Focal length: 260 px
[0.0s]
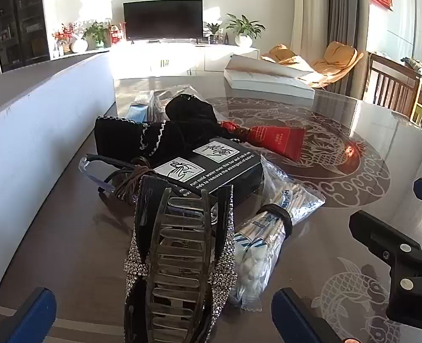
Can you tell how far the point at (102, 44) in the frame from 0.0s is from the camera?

Depth: 263 cm.

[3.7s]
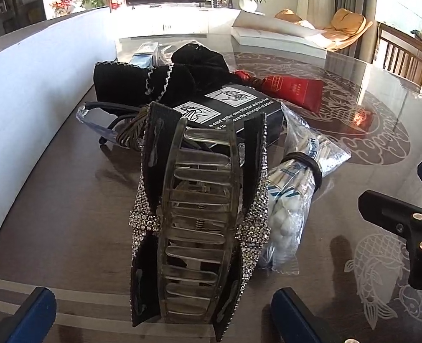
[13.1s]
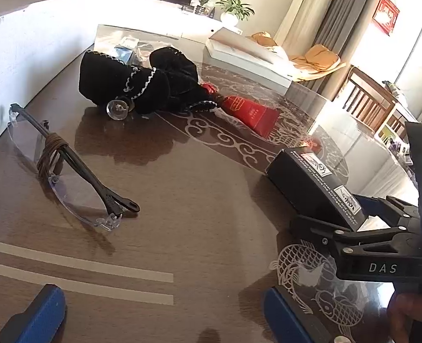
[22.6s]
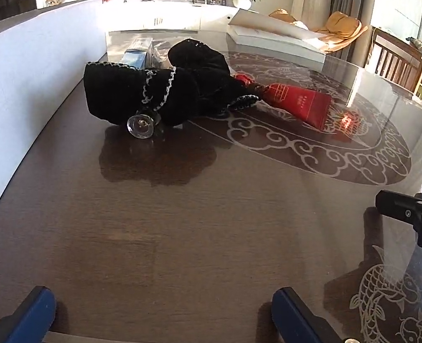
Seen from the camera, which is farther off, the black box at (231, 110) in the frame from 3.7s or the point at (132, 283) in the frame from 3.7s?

the black box at (231, 110) in the frame from 3.7s

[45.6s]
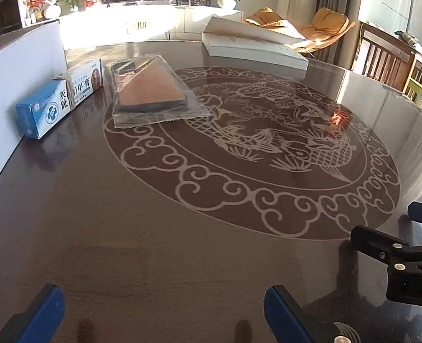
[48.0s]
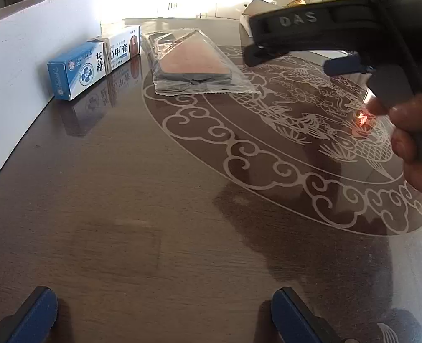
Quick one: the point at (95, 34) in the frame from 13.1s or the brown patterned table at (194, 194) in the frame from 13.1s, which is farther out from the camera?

The point at (95, 34) in the frame from 13.1s is the more distant one.

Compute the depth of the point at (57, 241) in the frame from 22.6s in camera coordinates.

12 cm.

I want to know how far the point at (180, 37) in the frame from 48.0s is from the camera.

Somewhere near 33 cm.

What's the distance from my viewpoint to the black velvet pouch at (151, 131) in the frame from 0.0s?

22 cm.

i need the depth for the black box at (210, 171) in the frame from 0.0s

About 20 cm.

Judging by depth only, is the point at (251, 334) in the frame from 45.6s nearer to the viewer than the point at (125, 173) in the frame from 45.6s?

Yes.

